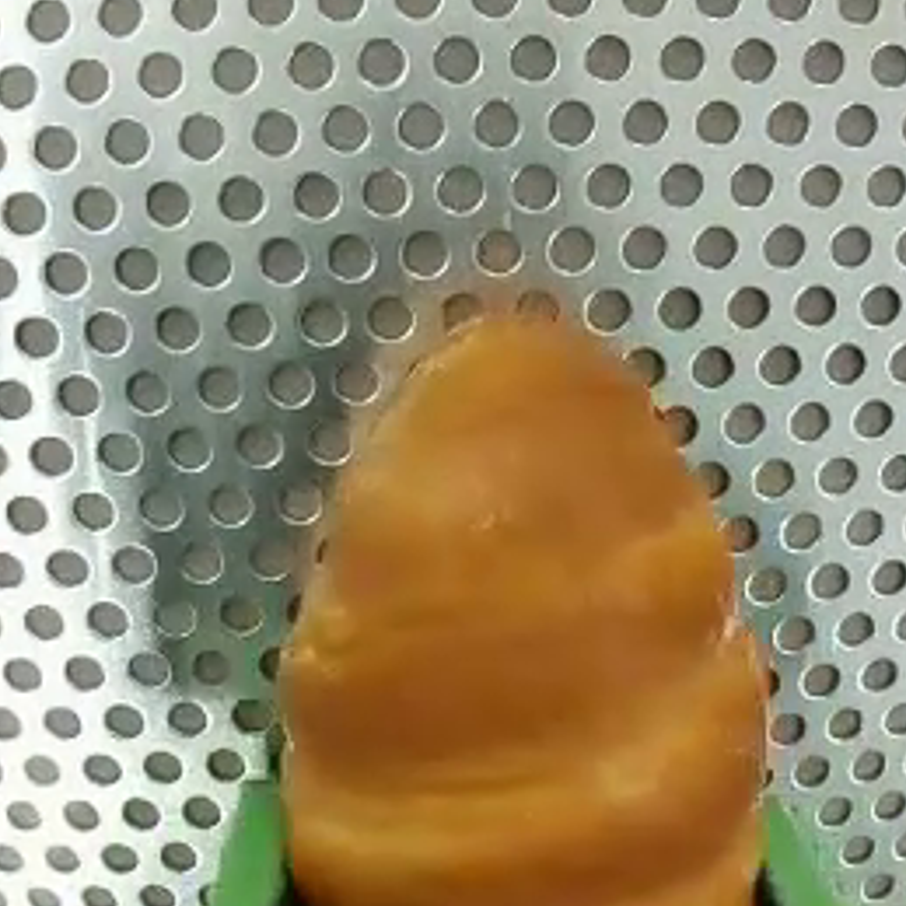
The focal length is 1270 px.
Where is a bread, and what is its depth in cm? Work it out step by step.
Location: (522, 683)
Edge pixels: (289, 804), (758, 801)
Size in pixels = √((758 - 289)² + (804 - 801)²) = 469 px
True size ≈ 4.5 cm
Depth = focal length × true size / size in pixels = 1270 × 4.5 / 469 = 12.2 cm
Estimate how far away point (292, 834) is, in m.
0.122
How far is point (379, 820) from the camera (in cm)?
11.5
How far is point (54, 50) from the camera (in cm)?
12.5
